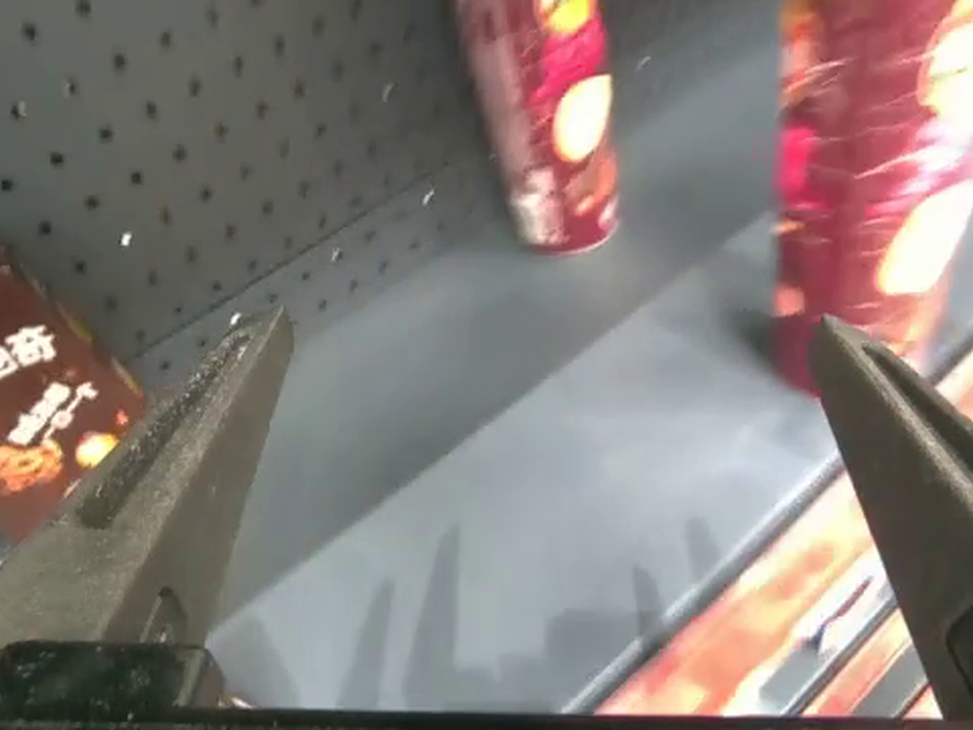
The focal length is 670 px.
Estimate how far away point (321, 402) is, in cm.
39.8
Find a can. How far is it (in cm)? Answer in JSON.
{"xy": [534, 39], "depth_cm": 34.3}
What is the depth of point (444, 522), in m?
0.324
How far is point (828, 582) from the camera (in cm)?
27.2
